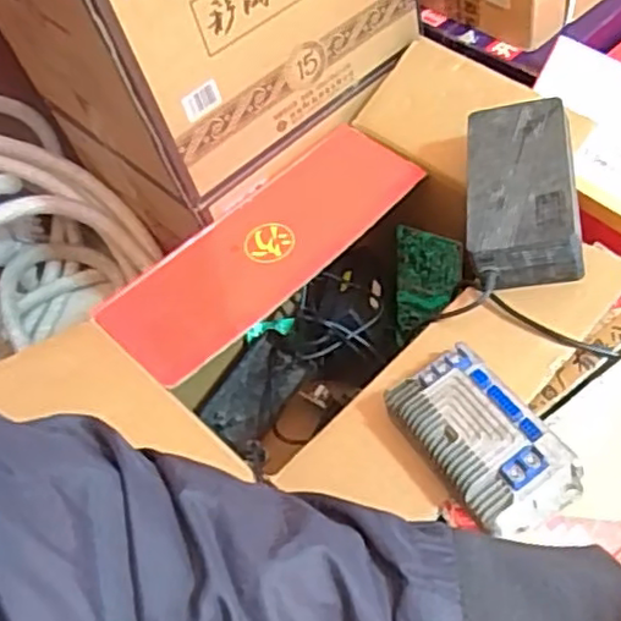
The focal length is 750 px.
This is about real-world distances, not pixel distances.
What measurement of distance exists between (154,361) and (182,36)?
328 millimetres

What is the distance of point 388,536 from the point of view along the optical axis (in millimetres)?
308

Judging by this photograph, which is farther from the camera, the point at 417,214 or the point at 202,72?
the point at 417,214

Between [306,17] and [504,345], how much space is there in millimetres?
416

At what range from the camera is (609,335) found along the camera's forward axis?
65.1 centimetres

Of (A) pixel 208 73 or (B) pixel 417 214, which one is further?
(B) pixel 417 214

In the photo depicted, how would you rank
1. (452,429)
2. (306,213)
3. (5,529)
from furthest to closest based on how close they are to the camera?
(306,213), (452,429), (5,529)

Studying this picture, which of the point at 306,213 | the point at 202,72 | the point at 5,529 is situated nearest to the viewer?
the point at 5,529

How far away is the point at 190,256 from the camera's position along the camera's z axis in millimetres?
843

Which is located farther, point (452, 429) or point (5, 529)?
point (452, 429)

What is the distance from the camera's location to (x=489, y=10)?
866 millimetres

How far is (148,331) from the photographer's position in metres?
0.816

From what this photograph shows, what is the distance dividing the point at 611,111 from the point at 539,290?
8.81 inches

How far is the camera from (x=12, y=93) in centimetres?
106.6

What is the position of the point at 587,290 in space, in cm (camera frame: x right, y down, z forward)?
(26.3, -1.9, 68.0)

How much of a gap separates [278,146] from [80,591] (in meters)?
0.670

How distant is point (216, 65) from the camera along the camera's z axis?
756 millimetres

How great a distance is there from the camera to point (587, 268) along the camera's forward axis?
2.288ft

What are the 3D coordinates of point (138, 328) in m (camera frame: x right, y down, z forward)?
(-0.173, 0.014, 0.819)

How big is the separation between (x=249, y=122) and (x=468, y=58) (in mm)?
288

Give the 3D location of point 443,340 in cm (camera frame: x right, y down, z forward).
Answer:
(12.7, 2.7, 70.5)

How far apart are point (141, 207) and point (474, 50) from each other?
0.487 m

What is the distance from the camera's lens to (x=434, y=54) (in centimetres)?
89.0
